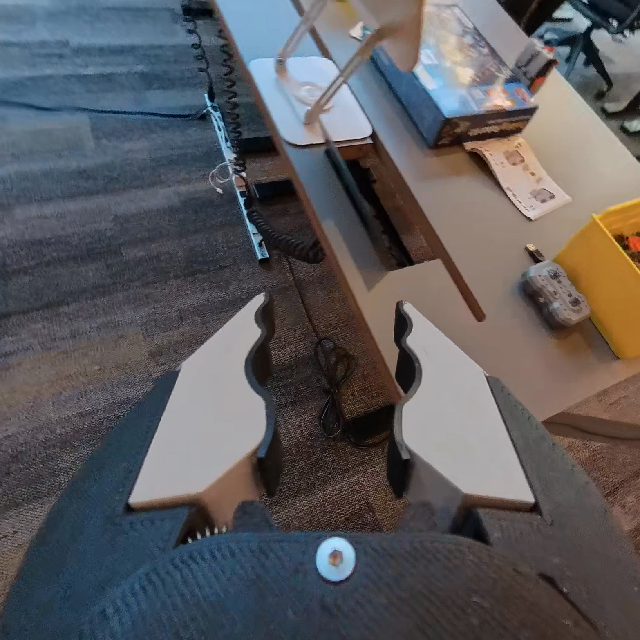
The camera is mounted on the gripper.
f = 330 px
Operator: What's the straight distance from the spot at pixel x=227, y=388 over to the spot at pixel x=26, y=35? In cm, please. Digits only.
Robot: 239.9
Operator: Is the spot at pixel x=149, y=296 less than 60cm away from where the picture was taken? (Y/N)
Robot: N
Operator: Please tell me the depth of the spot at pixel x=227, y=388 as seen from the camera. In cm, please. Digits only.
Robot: 8.8
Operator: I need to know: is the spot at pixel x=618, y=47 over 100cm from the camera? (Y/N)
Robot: Y
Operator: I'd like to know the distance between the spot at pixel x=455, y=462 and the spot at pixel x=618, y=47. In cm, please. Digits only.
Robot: 406.2
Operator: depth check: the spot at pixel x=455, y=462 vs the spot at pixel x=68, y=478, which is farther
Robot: spot at pixel x=68, y=478
